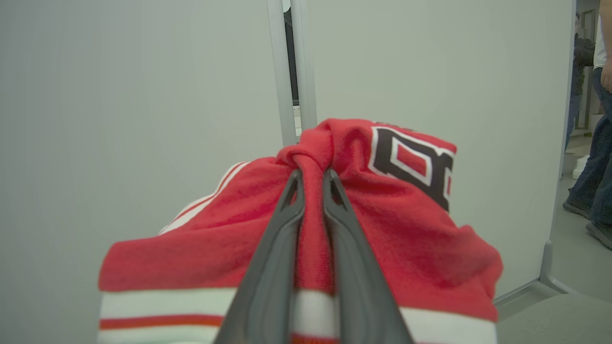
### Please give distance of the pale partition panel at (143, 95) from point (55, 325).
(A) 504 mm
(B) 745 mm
(A)

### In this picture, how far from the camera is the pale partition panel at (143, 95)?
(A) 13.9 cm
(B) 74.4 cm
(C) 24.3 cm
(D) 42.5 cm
(D)

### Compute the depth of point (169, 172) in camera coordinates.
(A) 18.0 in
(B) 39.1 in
(A)

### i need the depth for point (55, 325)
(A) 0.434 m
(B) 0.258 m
(A)

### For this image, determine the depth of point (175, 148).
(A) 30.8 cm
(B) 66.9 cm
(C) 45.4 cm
(C)

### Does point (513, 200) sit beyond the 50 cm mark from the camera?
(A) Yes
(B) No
(A)

